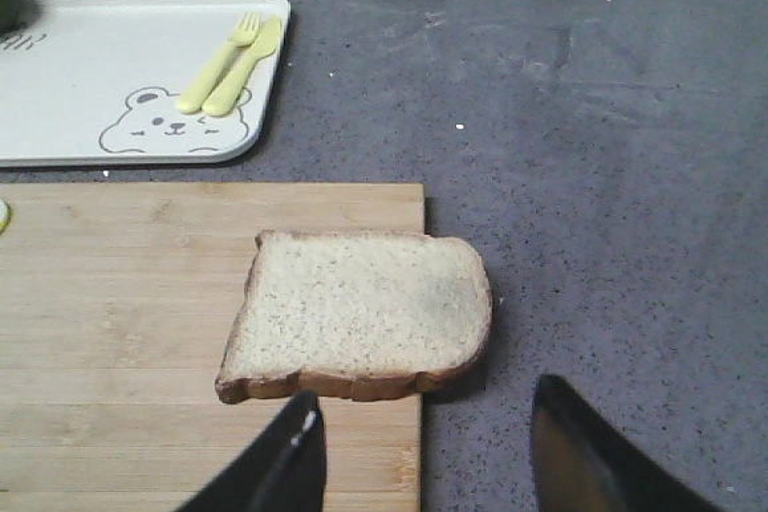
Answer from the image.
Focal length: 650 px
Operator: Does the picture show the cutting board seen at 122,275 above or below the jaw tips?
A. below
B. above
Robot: B.
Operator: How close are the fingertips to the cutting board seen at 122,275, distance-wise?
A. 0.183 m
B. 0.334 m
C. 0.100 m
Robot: B.
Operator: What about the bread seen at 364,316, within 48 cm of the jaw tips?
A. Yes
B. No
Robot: A.
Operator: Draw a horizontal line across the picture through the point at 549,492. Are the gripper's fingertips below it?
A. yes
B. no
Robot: B.
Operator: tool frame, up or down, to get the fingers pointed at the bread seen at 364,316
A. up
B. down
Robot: B.
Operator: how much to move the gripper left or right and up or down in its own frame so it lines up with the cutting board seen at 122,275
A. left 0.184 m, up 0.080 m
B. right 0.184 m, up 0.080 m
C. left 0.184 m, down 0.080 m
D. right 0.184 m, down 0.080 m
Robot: C.
